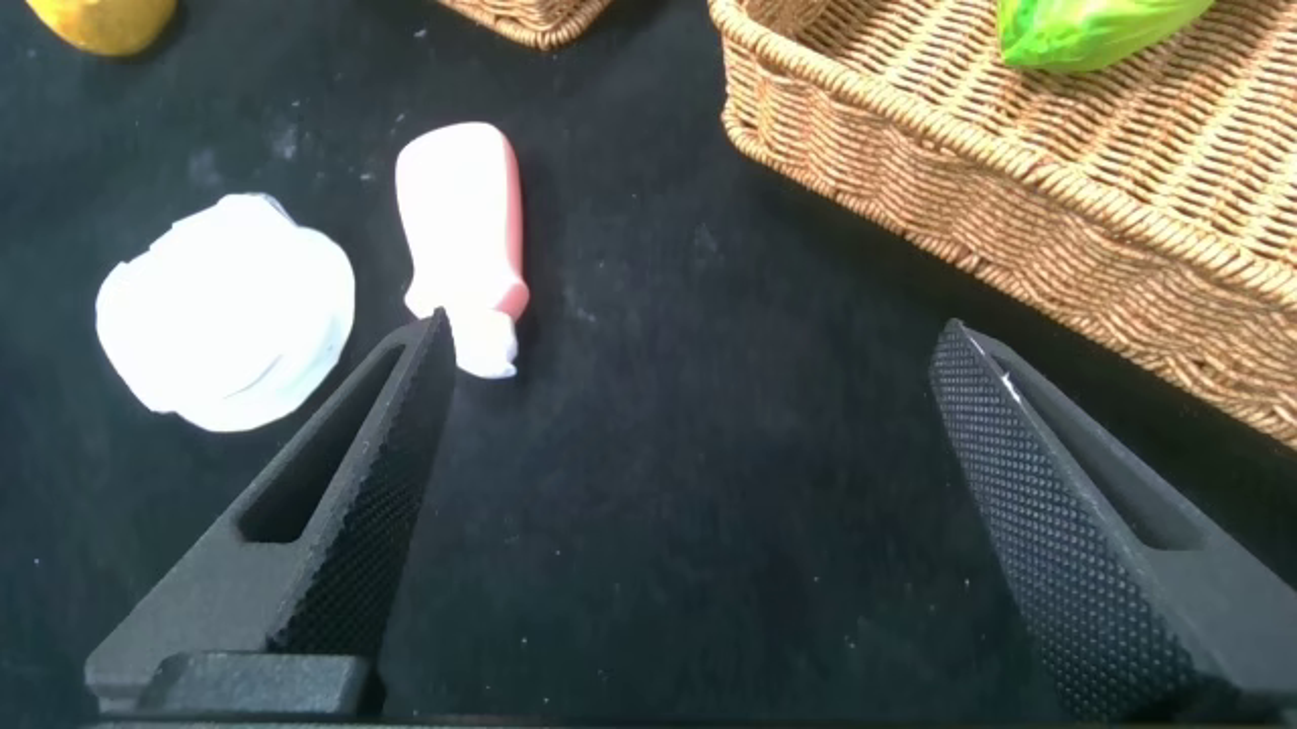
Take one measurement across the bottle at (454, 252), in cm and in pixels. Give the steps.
Physical span ≈ 4.8 cm
Edges: (412, 256), (521, 247)
Apparent span = √((521 − 412)² + (256 − 247)²) = 109 px
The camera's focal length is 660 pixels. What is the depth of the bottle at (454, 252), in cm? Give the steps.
Distance from the camera = focal length × physical span / apparent span = 660 × 4.8 / 109 = 29.1 cm
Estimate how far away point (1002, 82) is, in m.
0.272
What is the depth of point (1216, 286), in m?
0.180
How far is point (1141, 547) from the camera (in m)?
0.072
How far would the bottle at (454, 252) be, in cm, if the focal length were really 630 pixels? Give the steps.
Distance from the camera = focal length × physical span / apparent span = 630 × 4.8 / 109 = 27.7 cm
